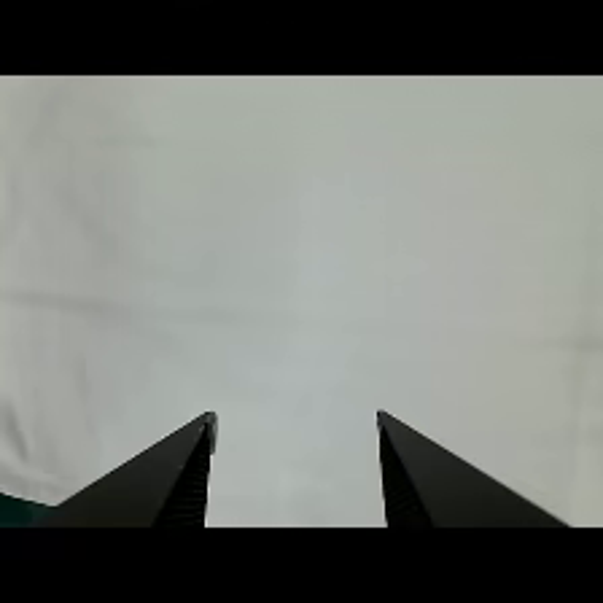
depth of the spot at pixel (232, 491) (inches):
16.2
depth of the spot at pixel (526, 103) (inches):
12.4
depth of the spot at pixel (160, 386) (inches):
16.3
depth of the spot at pixel (542, 477) (inches):
13.4
depth of the spot at pixel (100, 394) (inches):
17.0
depth of the spot at pixel (149, 144) (inches):
15.6
depth reading for the spot at pixel (582, 243) (inches):
12.5
